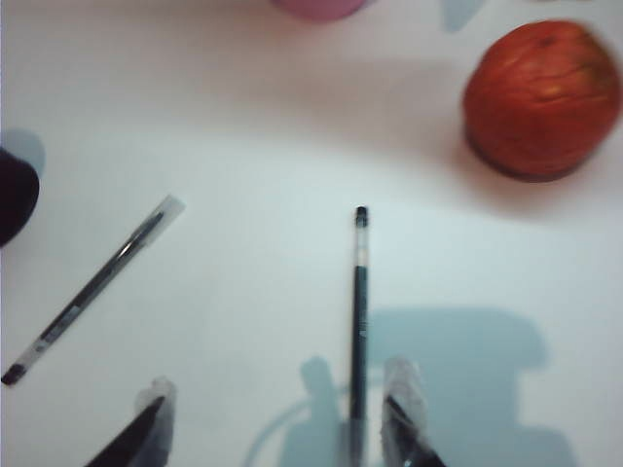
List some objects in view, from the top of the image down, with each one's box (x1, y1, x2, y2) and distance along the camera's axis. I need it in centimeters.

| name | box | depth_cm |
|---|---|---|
| red round fruit | [462, 20, 621, 181] | 19.6 |
| dark purple object | [0, 148, 39, 247] | 31.8 |
| black pen | [1, 196, 184, 385] | 29.6 |
| black pen | [349, 206, 368, 467] | 21.4 |

